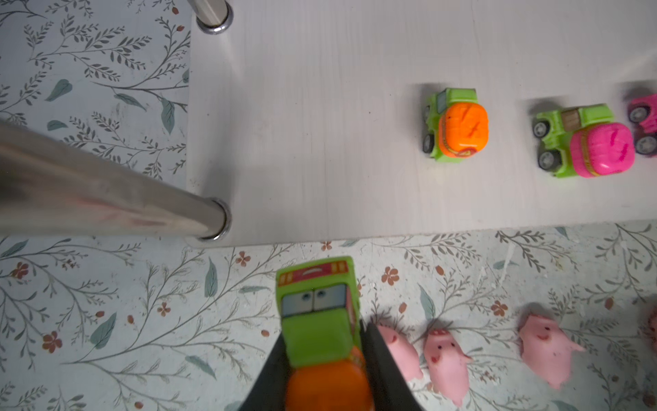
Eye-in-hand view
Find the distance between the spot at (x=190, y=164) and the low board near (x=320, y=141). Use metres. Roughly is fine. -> Close to 0.10 meters.
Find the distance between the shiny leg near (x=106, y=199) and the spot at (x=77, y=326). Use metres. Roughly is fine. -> Close to 0.24 meters.
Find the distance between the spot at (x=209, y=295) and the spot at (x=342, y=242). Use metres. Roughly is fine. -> Close to 0.14 meters.
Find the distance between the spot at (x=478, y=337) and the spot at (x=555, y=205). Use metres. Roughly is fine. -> Close to 0.13 meters.
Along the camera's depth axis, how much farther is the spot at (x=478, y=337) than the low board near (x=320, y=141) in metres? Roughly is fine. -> About 0.04 meters.
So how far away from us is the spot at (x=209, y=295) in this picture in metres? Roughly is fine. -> I'd say 0.22 meters.
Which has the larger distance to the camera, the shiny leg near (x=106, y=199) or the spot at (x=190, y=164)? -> The spot at (x=190, y=164) sits farther back.
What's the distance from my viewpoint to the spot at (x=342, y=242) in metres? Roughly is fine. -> Depth: 0.23 meters.
